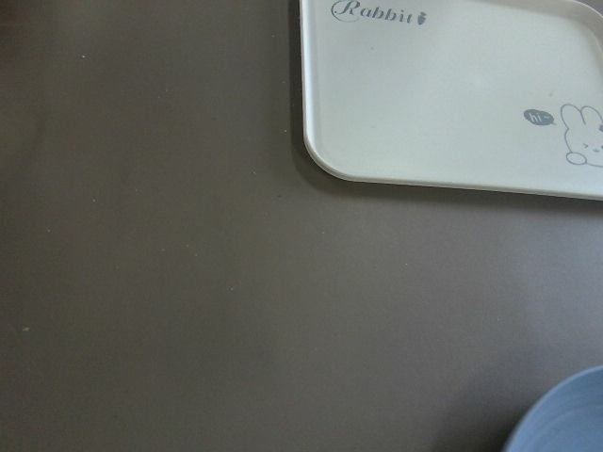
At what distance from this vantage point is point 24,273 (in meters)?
0.240

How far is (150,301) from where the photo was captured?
0.810ft

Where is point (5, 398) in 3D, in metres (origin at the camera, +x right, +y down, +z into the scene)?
(-0.146, 0.084, 0.215)

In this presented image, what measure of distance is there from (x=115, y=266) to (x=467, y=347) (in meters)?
0.217

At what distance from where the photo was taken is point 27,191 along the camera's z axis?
25.9 cm

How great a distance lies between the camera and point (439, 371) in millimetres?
263

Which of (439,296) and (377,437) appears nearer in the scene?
(377,437)

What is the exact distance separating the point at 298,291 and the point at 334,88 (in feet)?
0.535

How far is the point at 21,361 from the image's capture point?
0.730 ft

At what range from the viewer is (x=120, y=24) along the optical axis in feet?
1.057

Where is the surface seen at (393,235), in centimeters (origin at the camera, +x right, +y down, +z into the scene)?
(6.1, 0.5, 29.4)

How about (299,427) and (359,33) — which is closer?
(299,427)

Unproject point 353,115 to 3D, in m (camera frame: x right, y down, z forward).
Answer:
(0.039, -0.085, 0.328)

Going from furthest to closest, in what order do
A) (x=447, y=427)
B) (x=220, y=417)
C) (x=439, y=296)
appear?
(x=439, y=296) > (x=447, y=427) > (x=220, y=417)

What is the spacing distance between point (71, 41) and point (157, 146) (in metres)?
0.105

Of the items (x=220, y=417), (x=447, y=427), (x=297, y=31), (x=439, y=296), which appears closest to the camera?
(x=220, y=417)

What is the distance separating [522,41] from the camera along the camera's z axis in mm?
402

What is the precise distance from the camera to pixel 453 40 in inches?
15.12

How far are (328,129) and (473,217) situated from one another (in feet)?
0.398

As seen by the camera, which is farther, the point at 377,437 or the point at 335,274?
the point at 335,274

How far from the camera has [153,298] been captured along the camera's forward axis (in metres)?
0.248

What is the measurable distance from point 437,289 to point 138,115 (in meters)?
0.229

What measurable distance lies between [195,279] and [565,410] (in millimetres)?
229
